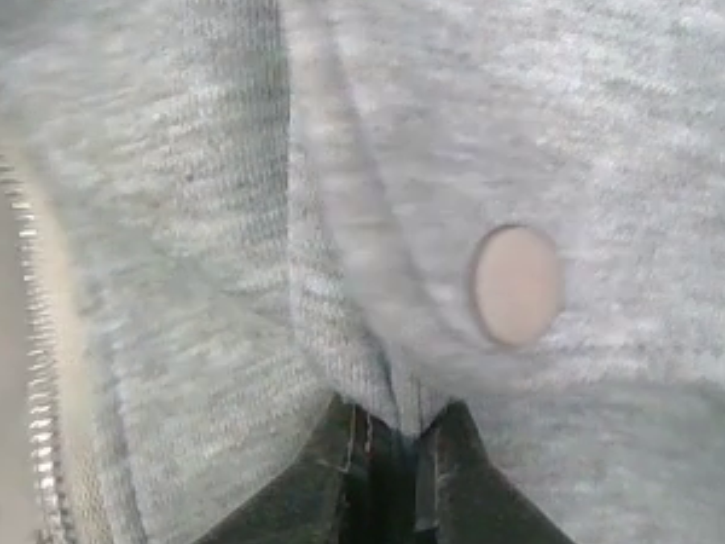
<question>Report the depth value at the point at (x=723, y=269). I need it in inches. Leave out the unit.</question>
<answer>5.5</answer>
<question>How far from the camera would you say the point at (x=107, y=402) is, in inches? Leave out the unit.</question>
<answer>5.9</answer>
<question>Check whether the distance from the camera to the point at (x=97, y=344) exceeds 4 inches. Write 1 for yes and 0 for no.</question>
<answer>1</answer>
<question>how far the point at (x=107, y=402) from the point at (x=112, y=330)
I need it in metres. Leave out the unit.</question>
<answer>0.011</answer>
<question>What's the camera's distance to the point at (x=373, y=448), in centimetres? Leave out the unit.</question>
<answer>12.0</answer>
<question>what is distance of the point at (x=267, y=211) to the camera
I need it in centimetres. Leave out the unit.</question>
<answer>14.3</answer>
